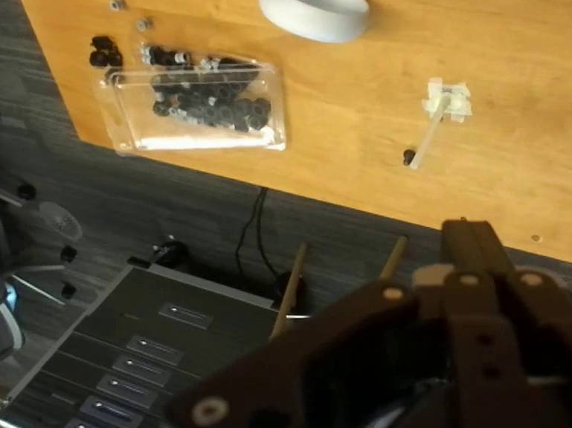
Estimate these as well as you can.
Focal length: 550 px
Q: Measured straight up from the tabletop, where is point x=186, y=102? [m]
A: 0.017
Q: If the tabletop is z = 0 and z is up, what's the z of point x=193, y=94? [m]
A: 0.015
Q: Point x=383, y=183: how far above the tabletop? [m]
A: 0.000
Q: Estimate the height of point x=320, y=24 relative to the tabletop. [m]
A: 0.084
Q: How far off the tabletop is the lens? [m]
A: 0.465
